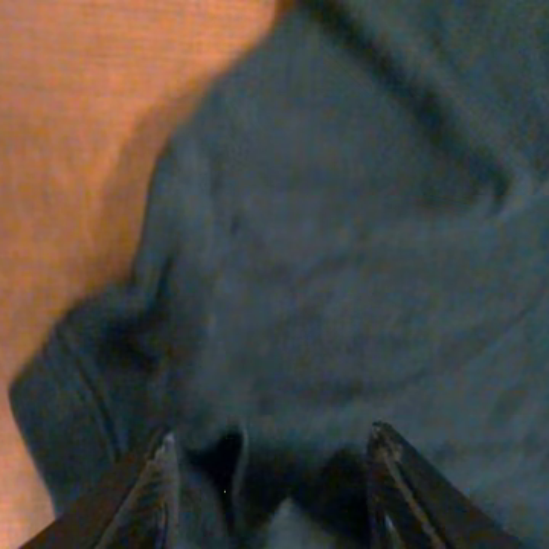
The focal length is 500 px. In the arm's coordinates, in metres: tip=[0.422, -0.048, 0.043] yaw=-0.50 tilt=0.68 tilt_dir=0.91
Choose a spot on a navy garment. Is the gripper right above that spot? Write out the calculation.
Navy garment: at (443, 261)
Going straight down, the gripper lands at: (248, 426)
Error right in the image ≈ 0.065 m
Error up in the image ≈ 0.055 m
Image right, in the arm's axes = (cos(yaw), sin(yaw)) = (cos(-0.50), sin(-0.50)) = (0.878, -0.479)
Image up, in the arm's axes = (-sin(yaw), cos(yaw)) = (0.479, 0.878)
Move = error right · image right + error up · image up = 0.065 · (0.878, -0.479) + 0.055 · (0.479, 0.878) = (0.083, 0.017) m
Goal = tip + move = (0.422, -0.048) + (0.083, 0.017) = (0.505, -0.031) m
Distance to move = √(0.083² + 0.017²) = 0.085 m
Lined up (within 0.02 m)? 0.085 ≥ 0.02, so no
